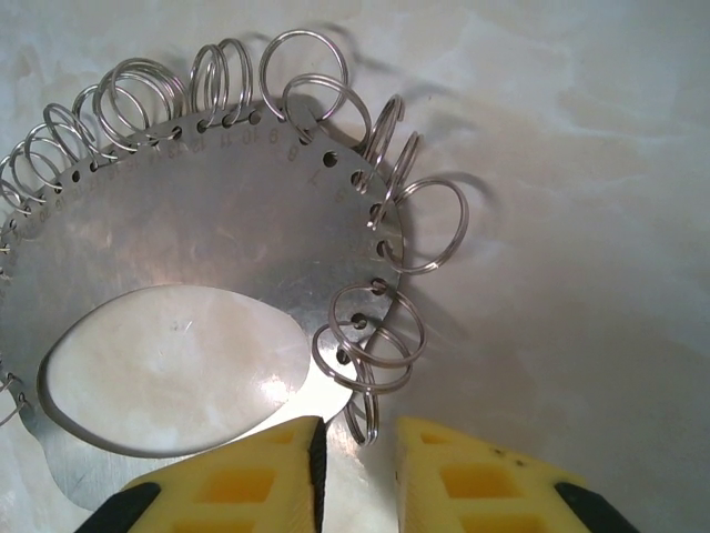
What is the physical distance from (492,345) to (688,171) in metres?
0.050

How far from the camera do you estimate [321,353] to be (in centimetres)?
11.2

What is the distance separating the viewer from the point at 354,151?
0.363 feet

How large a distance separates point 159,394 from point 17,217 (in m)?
0.097

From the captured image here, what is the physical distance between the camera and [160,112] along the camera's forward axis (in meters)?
0.141

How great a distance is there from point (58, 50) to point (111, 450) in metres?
0.149

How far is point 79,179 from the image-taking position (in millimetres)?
153

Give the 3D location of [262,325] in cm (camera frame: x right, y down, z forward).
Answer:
(-2.6, 1.5, 12.0)

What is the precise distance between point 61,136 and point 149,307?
7.9cm

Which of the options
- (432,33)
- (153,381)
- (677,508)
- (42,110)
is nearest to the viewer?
(677,508)

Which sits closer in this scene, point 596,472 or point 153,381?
point 596,472

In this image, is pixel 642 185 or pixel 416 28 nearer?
pixel 642 185

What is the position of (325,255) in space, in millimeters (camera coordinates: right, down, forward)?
(-8, -4, 113)

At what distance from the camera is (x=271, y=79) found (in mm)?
123

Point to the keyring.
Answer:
[222, 233]

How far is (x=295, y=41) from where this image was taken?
0.120 meters

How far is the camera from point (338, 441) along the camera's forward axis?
10.9 cm

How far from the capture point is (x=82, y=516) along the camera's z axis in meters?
0.147
